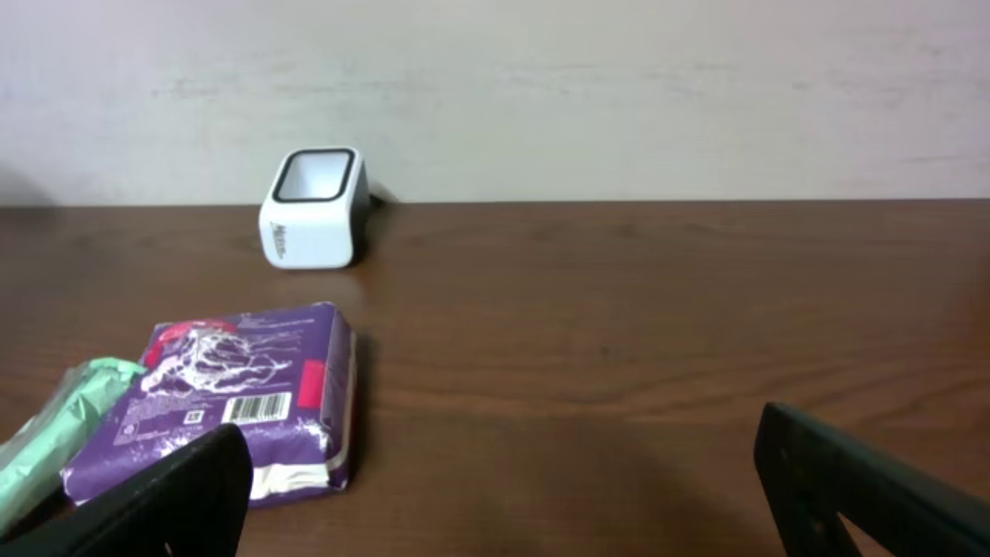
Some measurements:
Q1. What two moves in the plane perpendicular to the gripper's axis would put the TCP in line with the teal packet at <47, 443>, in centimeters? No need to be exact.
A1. In gripper coordinates, pointing the fingers straight at the teal packet at <47, 443> calls for a shift of 25 centimetres to the left and 13 centimetres down.

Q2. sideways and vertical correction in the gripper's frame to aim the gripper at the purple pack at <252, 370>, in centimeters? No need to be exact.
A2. Shift 13 centimetres to the left and 9 centimetres down.

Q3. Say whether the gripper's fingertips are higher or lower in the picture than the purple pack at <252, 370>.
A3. The gripper's fingertips are lower in the picture.

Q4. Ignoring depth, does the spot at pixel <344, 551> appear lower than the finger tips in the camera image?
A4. Yes.

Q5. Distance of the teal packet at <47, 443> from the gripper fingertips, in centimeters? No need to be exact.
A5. I estimate 31 centimetres.

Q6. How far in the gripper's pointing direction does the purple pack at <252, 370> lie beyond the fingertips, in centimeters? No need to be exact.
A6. It's 16 centimetres.

